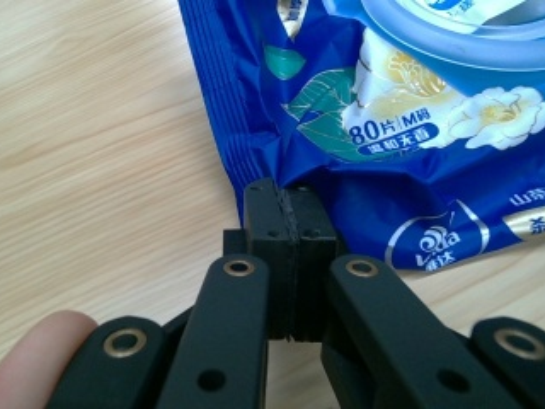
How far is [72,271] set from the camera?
0.116 meters

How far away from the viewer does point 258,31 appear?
124mm

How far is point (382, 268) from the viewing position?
0.249 ft

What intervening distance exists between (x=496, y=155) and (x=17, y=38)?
8.59 inches

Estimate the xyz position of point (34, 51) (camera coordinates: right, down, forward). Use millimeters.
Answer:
(-118, -76, 172)

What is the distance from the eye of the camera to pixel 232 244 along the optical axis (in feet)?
0.298

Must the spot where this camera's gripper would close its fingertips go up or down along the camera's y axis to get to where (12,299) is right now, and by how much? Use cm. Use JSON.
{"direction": "down", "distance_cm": 2.4}

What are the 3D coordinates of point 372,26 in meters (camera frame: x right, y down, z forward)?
(0.032, -0.059, 0.124)

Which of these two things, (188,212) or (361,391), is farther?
(188,212)

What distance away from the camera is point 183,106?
0.146 m

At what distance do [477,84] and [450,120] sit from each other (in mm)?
17

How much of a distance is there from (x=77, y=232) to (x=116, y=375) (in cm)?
8.7

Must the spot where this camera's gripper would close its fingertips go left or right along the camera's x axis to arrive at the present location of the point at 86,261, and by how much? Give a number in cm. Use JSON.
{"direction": "left", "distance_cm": 6.1}

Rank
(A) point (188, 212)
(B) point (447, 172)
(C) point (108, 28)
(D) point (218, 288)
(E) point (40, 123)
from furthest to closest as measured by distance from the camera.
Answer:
(C) point (108, 28) → (E) point (40, 123) → (A) point (188, 212) → (B) point (447, 172) → (D) point (218, 288)

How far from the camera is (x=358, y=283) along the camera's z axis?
0.070m

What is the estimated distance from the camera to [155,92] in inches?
5.94

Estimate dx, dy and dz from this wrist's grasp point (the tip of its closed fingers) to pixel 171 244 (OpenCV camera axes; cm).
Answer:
(-3.3, 0.6, 0.4)

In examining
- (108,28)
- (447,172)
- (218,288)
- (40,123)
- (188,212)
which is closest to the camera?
(218,288)

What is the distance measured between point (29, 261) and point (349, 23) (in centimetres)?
13.3

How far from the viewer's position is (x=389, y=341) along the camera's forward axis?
5.6 cm

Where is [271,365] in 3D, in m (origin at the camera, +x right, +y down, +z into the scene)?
(0.000, 0.041, 0.094)

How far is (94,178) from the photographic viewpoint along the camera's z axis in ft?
0.437

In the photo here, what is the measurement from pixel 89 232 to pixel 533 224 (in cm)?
13.7

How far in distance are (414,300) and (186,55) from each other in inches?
5.50

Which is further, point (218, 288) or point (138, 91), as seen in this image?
point (138, 91)

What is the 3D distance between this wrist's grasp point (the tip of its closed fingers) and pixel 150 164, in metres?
0.054
